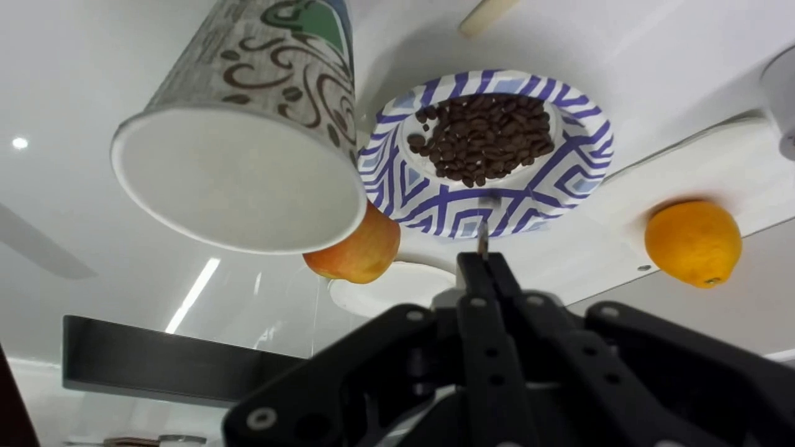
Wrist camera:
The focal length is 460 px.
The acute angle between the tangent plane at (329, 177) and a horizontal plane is 28 degrees.
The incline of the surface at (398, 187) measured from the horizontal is 67 degrees.
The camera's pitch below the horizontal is 31 degrees.
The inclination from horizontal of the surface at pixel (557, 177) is 65 degrees.
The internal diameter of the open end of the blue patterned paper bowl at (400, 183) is 0.131 meters.
